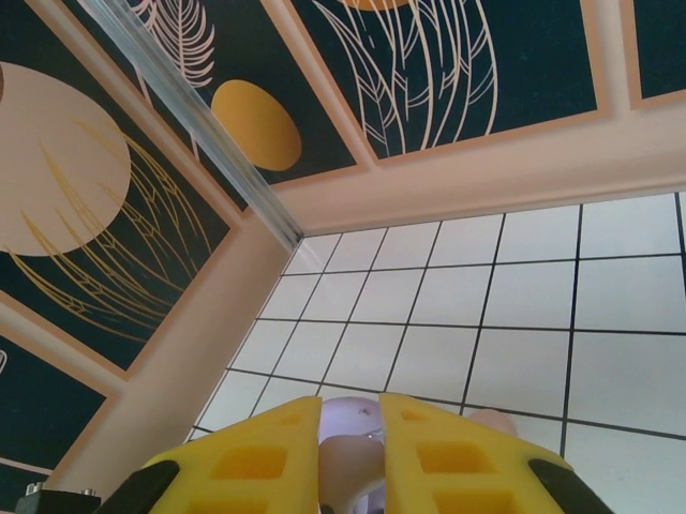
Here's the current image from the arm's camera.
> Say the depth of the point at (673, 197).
I'd say 49.5 centimeters.
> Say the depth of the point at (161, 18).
I'd say 63.3 centimeters.
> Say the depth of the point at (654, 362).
I'd say 38.9 centimeters.
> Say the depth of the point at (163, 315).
I'd say 69.1 centimeters.
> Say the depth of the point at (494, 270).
I'd say 55.7 centimeters.
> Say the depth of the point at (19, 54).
I'd say 55.6 centimeters.
